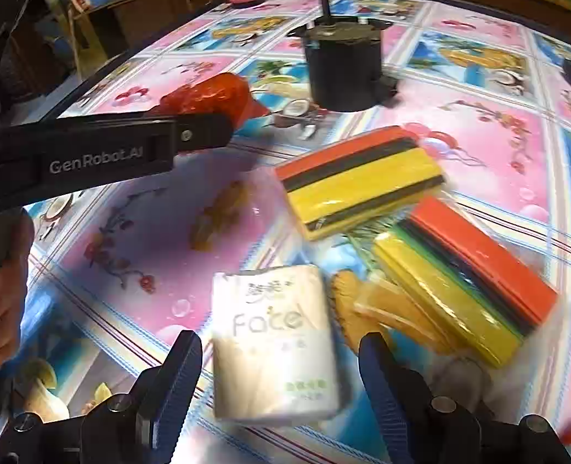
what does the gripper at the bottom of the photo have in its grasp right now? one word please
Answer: nothing
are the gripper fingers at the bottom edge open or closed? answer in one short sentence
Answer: the gripper fingers are open.
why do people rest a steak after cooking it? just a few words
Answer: so it keeps its juices
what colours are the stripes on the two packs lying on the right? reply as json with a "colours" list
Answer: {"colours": ["red", "black", "yellow"]}
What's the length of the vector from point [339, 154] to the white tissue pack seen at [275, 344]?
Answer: About 0.112 m.
